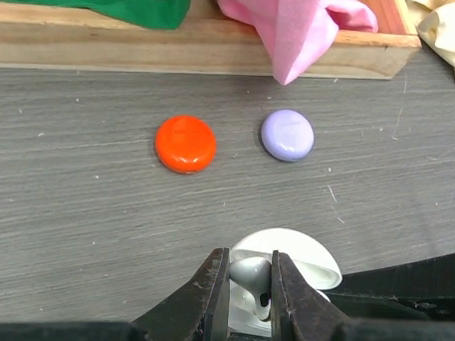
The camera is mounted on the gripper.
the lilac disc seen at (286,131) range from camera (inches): 13.6
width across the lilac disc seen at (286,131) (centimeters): 4.7
